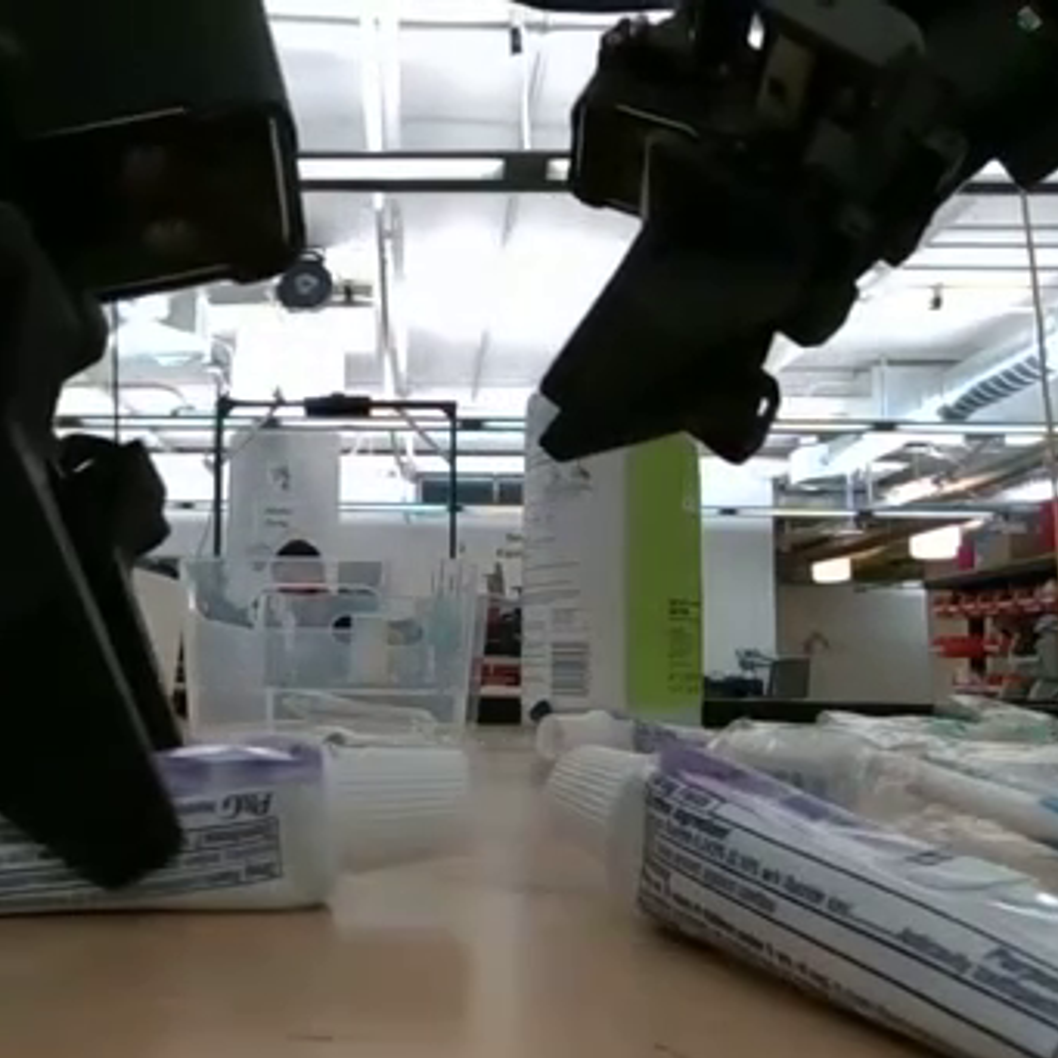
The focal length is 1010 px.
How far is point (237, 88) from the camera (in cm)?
15.3
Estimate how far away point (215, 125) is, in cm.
15.8
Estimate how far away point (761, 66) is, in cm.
27.2
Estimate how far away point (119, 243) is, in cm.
18.0
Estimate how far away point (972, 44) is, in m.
0.31
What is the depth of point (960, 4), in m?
0.32
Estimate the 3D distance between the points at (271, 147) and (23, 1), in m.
0.04
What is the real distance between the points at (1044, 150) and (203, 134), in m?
0.32
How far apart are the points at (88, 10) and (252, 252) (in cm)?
4.9
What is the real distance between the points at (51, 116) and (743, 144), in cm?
20.0
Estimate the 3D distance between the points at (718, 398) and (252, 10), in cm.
21.0
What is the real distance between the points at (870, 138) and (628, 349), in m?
0.08
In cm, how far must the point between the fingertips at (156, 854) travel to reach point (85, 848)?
2.0
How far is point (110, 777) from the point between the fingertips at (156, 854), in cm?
2.3
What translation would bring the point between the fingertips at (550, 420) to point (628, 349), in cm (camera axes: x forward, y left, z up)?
-2.1, -1.8, 1.7
